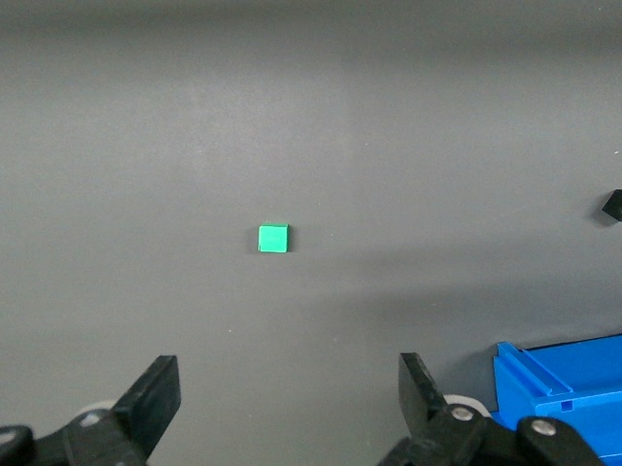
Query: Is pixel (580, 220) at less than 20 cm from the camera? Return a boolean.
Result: False
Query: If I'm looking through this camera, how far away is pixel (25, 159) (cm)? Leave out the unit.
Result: 52.7
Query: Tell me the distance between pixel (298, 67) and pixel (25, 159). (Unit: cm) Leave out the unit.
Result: 40.5
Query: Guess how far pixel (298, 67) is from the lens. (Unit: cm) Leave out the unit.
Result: 50.9
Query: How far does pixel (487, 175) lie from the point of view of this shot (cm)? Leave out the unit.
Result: 53.1
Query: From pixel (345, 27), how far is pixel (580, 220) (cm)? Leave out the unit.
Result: 43.2
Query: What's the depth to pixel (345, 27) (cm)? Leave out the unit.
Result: 50.2
